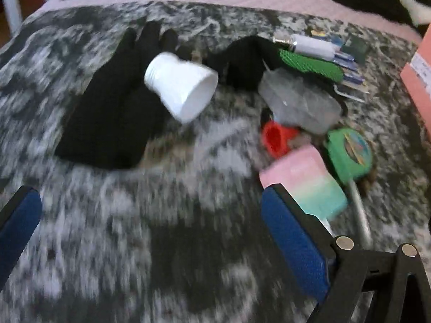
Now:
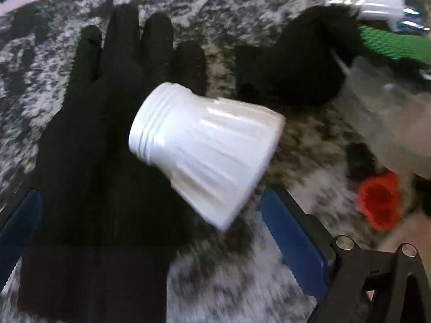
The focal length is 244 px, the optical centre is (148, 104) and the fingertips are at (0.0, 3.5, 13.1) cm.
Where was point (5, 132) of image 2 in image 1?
[64, 72]
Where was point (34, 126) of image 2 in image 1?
[87, 71]
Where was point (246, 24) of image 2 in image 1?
[221, 46]
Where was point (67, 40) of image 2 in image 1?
[114, 33]
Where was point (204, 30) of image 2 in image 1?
[196, 44]
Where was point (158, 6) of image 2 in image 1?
[172, 27]
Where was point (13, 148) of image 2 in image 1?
[69, 80]
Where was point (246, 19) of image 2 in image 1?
[222, 43]
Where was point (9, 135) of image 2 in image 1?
[67, 74]
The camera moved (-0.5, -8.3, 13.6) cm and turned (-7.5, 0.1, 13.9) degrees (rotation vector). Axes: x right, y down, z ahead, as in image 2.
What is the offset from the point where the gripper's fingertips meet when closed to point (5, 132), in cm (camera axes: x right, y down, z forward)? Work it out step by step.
In image 1: (64, 72)
Lens distortion: too large to triangulate
Estimated depth ≈ 19.3 cm
Right of the camera ≈ -12.9 cm
Down from the camera ≈ 2.5 cm
Offset = (right, down, depth) - fingertips = (-12.9, 2.5, 19.3) - (0.0, 3.5, 13.1) = (-12.9, -1.0, 6.2) cm
Would closing now pinch that exact spot? no
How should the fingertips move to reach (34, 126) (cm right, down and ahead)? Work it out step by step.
In image 1: (87, 71)
Lens distortion: significant, but it mostly cancels in the depth
Without the rotation = (87, 71) rotated by (7.5, -0.1, -13.9) degrees = (75, 54)
Shift in y = 54 - 126 = -72 px
Pixels from centre = 54 - 104 = -50 px
Depth = (focal length · move down - pixels from centre · move ahead) / shift = (244 · (-8.3) - (-50) · 13.6) / (-72) = (-2025.2 - (-680)) / (-72) = -1345.2 / (-72) = 18.7 cm
Right of the camera ≈ -9.4 cm
Down from the camera ≈ 1.8 cm
Offset = (right, down, depth) - fingertips = (-9.4, 1.8, 18.7) - (0.0, 3.5, 13.1) = (-9.4, -1.7, 5.6) cm
Would closing now pinch that exact spot? no
